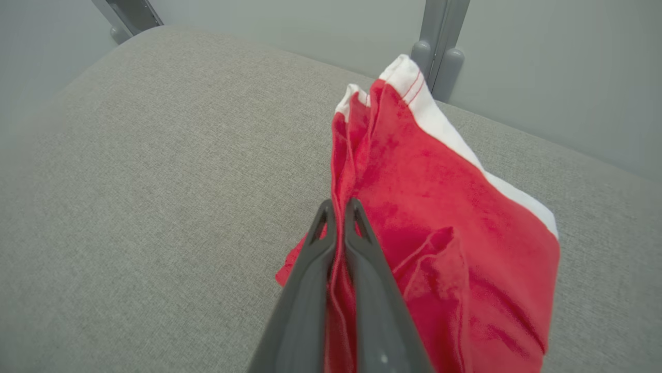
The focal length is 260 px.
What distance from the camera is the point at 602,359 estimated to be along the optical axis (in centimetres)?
15.7

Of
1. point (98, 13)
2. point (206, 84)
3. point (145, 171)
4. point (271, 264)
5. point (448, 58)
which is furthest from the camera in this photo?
point (98, 13)

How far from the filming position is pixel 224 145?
271 mm

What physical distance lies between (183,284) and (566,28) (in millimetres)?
610

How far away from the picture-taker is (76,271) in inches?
9.01

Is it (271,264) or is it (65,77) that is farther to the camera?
(65,77)

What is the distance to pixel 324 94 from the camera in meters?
0.301

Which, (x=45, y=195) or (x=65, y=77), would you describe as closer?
(x=45, y=195)

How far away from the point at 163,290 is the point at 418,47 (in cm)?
59.4

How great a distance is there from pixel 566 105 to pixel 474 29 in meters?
0.229

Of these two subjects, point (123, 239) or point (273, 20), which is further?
point (273, 20)

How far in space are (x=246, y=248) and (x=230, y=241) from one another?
16 mm

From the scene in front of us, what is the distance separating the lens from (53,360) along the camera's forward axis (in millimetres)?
201

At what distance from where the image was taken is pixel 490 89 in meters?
0.529

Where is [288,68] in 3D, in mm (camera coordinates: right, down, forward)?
(-56, -155, 335)

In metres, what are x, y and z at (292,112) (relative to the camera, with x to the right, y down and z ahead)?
(-0.043, -0.083, 0.287)

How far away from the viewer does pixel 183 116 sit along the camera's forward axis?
0.987 ft

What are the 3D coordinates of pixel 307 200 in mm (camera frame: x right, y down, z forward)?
(-21, 13, 229)

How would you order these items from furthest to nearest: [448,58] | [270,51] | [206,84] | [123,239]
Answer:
[448,58] > [270,51] > [206,84] > [123,239]

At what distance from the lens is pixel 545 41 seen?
16.01 inches

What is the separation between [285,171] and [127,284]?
0.552 feet

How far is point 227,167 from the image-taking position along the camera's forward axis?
0.257m

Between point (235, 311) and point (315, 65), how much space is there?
0.300 metres
